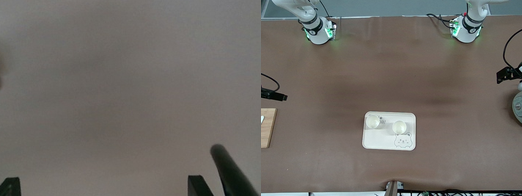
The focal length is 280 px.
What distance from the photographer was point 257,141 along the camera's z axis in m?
0.587

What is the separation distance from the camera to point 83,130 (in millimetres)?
597

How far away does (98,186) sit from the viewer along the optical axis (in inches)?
25.59

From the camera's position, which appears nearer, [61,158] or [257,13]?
[257,13]

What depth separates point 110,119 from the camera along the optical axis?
585 mm

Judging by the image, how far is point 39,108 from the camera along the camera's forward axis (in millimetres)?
583

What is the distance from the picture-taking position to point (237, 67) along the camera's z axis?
53.0 cm

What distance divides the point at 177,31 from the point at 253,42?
0.139 metres

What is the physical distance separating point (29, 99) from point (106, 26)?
0.223m

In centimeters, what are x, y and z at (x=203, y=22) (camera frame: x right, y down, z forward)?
(13.0, -13.5, 50.1)

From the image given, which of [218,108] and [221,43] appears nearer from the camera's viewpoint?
[221,43]

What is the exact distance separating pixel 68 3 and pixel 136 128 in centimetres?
27.8

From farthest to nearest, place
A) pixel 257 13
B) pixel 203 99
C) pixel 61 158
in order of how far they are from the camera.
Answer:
1. pixel 61 158
2. pixel 203 99
3. pixel 257 13

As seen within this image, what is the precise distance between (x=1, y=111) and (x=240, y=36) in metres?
0.496

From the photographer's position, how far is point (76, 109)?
0.580m

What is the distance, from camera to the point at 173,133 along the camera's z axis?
590mm

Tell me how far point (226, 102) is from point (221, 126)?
5.1 cm

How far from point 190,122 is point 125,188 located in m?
0.212

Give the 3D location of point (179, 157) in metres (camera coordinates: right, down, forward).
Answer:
(0.102, 0.124, 0.610)

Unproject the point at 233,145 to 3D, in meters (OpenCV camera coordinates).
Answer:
(0.210, 0.095, 0.593)

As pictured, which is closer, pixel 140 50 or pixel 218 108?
pixel 140 50

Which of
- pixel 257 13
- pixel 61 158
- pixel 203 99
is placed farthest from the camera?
pixel 61 158

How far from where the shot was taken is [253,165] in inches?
23.99
